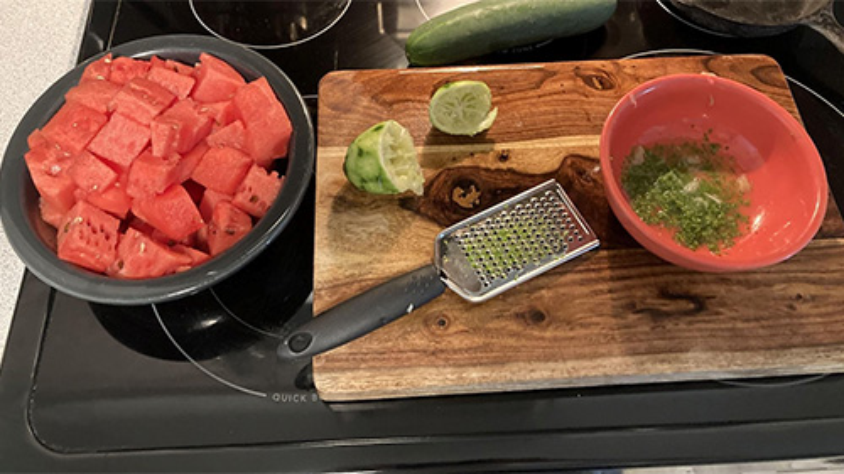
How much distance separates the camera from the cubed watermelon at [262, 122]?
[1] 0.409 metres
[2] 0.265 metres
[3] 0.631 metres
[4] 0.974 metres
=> 3
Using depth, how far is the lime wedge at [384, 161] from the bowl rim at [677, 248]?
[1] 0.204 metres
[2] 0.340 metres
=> 1
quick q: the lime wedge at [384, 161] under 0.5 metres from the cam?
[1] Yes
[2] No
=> 2
